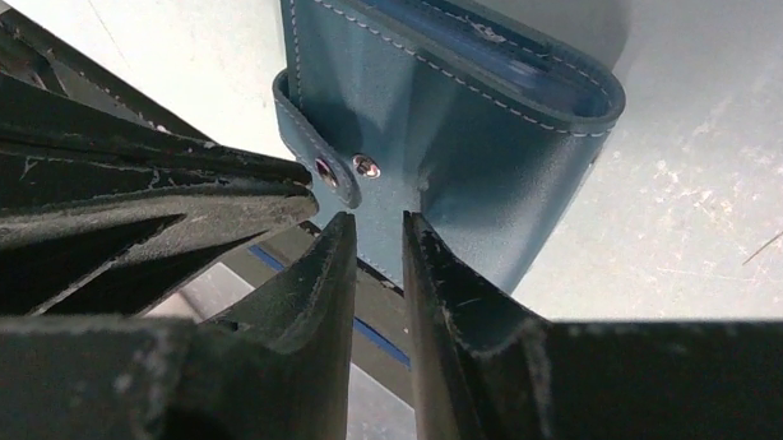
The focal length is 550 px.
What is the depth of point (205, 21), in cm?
18.6
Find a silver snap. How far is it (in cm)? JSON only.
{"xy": [366, 167], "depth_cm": 14.9}
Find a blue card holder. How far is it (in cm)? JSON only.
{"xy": [449, 114], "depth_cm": 11.6}
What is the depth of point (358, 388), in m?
0.36
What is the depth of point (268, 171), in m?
0.14
